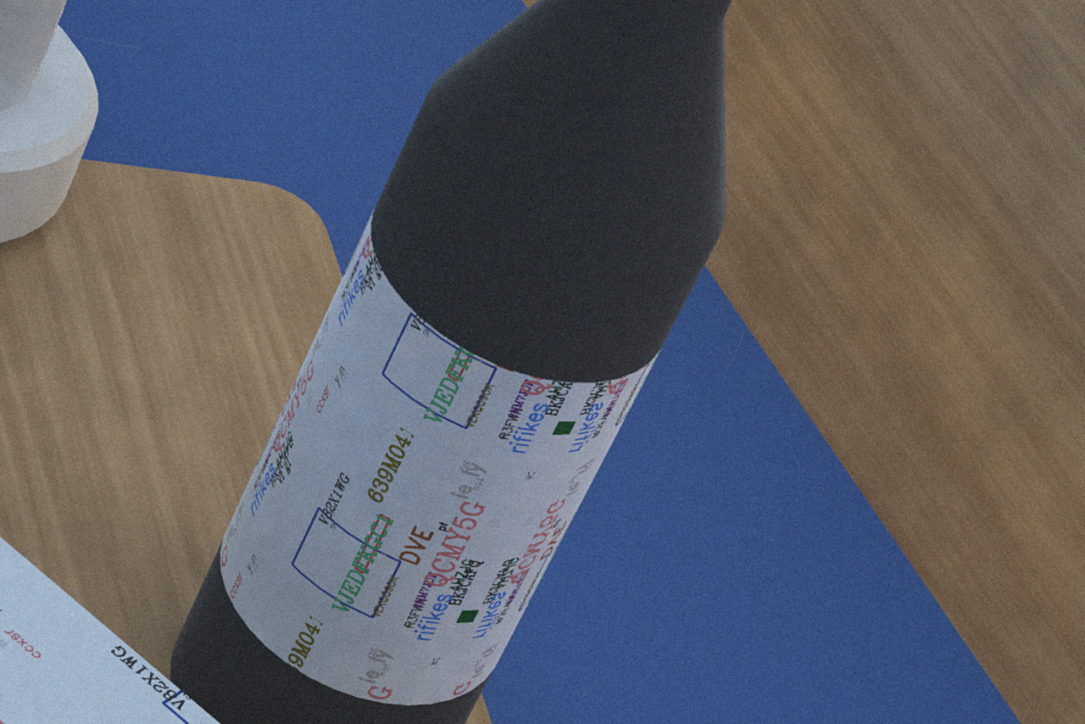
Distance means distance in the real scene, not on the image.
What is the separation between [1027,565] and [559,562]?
0.218m

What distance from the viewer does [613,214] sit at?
100.9 cm

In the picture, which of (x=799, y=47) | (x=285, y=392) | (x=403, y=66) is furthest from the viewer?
(x=799, y=47)

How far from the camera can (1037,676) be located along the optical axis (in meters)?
1.393

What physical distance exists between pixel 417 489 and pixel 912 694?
0.798 feet

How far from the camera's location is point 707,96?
101.2cm

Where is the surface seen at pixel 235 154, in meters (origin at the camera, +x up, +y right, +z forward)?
(0.061, -0.091, 1.319)

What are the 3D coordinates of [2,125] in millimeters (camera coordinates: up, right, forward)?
(65, -148, 1223)

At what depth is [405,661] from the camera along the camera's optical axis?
108.9 centimetres

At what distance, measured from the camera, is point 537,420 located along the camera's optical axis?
104.2cm

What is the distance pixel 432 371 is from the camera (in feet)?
3.401

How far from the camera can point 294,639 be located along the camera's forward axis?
1.091 meters

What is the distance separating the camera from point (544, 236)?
3.310 ft

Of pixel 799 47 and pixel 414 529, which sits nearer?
pixel 414 529

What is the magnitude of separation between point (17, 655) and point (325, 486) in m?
0.087

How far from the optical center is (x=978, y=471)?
1412 millimetres

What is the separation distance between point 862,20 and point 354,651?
0.432m

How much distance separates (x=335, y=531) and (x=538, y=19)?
0.461 ft

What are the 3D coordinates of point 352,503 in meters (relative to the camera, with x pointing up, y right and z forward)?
(-0.034, -0.045, 1.065)

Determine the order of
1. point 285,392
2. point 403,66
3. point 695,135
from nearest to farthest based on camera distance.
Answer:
point 695,135, point 285,392, point 403,66

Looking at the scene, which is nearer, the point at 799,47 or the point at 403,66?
the point at 403,66

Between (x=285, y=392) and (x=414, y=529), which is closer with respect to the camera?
(x=414, y=529)

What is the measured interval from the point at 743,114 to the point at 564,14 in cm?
50.0
